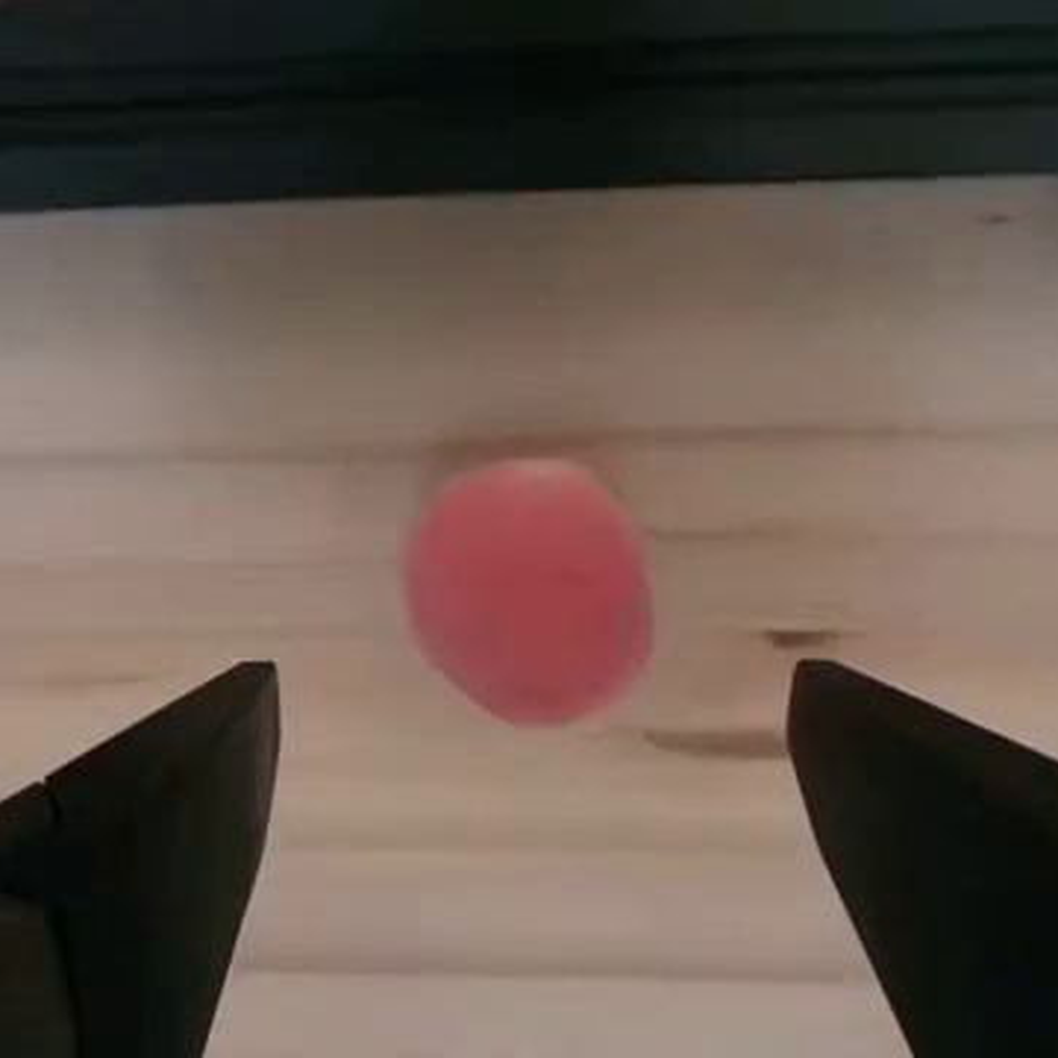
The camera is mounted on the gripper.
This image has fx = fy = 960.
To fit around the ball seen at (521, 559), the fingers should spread 3.1 centimeters.
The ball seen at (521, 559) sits 12.1 centimeters from the camera.
